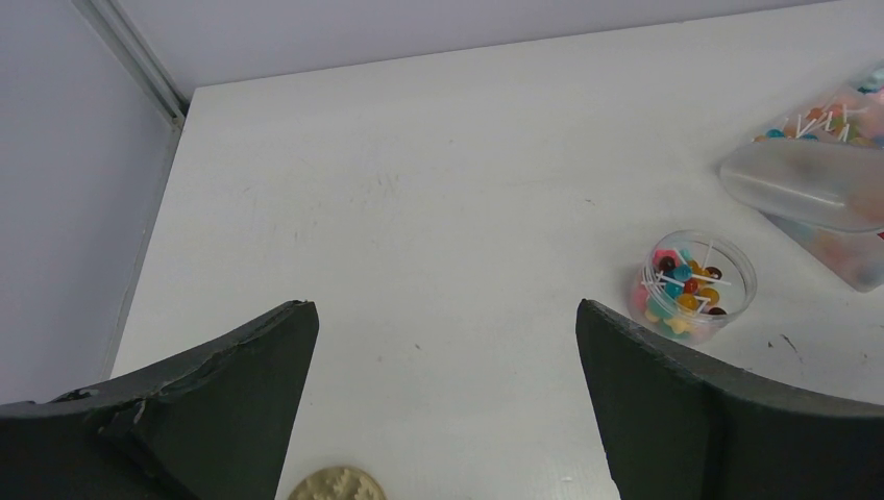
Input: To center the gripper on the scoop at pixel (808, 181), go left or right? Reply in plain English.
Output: From the hand's current position, the scoop at pixel (808, 181) is to the right.
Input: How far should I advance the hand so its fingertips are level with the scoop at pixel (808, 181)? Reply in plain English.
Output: Only counting the approach direction, the scoop at pixel (808, 181) is forward of the fingertip plane by 0.235 meters.
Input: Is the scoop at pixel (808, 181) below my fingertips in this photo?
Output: No.
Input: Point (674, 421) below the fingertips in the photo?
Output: Yes.
